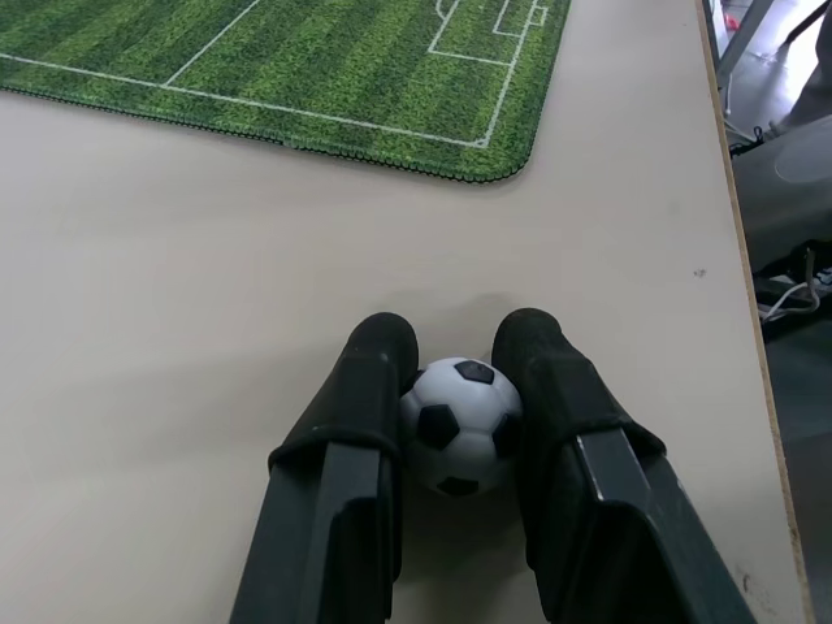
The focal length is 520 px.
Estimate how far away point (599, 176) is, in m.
0.141
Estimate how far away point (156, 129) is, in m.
0.162
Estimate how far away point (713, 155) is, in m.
0.145
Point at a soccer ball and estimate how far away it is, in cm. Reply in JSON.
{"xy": [462, 424], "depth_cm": 7.5}
